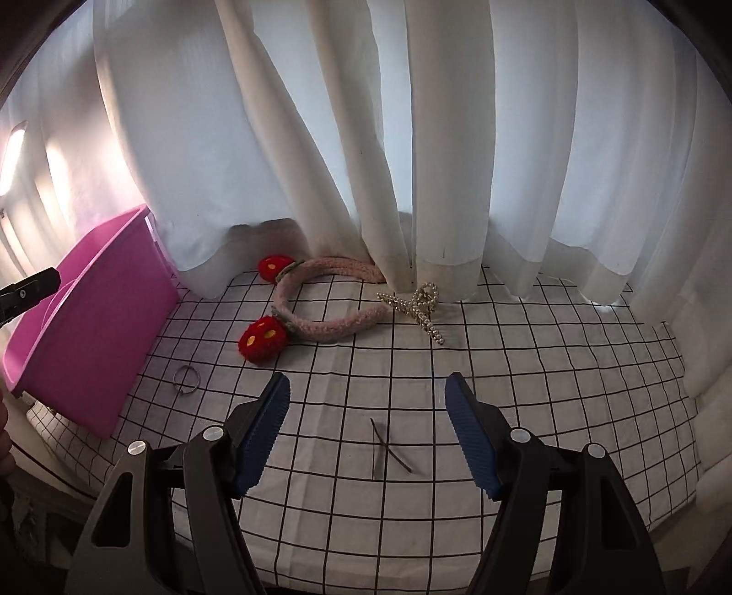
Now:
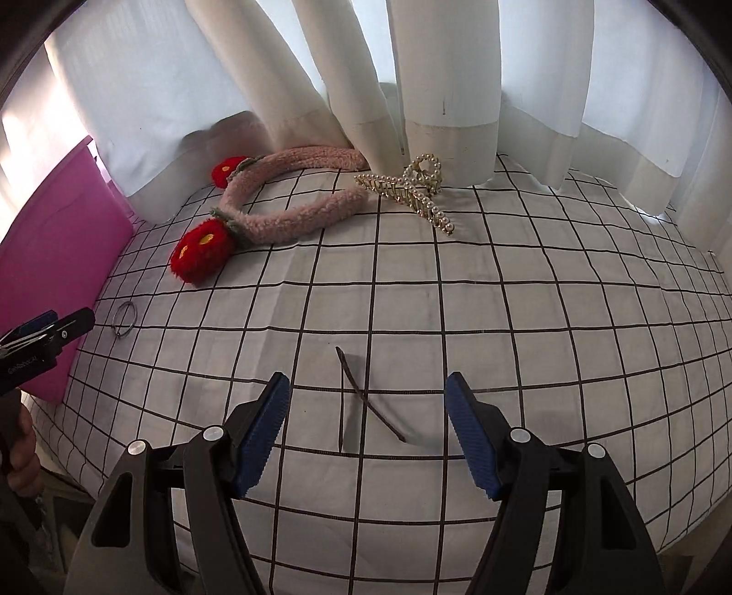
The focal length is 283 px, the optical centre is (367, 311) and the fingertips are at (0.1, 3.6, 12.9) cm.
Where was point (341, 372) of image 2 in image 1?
[373, 433]
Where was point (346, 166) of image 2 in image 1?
[368, 279]
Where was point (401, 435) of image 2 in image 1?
[409, 469]
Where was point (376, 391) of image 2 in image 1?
[394, 444]
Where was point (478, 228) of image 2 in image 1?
[461, 337]
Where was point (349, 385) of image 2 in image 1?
[377, 440]
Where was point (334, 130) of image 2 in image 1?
[361, 250]
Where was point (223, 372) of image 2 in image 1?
[289, 430]
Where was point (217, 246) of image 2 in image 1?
[279, 341]
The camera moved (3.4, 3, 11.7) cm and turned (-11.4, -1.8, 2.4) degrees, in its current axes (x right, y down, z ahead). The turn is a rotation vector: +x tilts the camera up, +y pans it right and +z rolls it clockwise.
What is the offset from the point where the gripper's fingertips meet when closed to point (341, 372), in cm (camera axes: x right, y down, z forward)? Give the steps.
Same point in image 1: (373, 433)
Lens distortion: small
With the camera's turn undone = (373, 433) rotated by (11.4, 1.8, -2.4) degrees = (385, 370)
Disparity in x = 385 - 341 = 44 px
Pixels from centre = 385 - 367 = 18 px
Depth = (focal length · move right - pixels from centre · move ahead) / disparity = (283 · 3.4 - 18 · 11.7) / 44 = (962.2 - 210.6) / 44 = 751.6 / 44 = 17.1 cm
Right of the camera = (x - centre x) · depth / focal length = (341 - 367) · 17.1 / 283 = -1.6 cm
Down from the camera = (y - centre y) · depth / focal length = (372 - 311) · 17.1 / 283 = 3.7 cm
From the fingertips = (right, down, depth) - fingertips = (-1.6, 3.7, 17.1) - (0.1, 3.6, 12.9) = (-1.7, 0.1, 4.2) cm
Between the fingers? no
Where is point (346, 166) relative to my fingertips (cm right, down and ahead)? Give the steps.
Same point in image 1: (368, 279)
Lens distortion: too large to triangulate
Depth by eye ≈ 28.1 cm
Right of the camera ≈ -2.4 cm
Down from the camera ≈ -15.9 cm
From the fingertips = (right, down, depth) - fingertips = (-2.4, -15.9, 28.1) - (0.1, 3.6, 12.9) = (-2.5, -19.5, 15.2) cm
Between the fingers? no
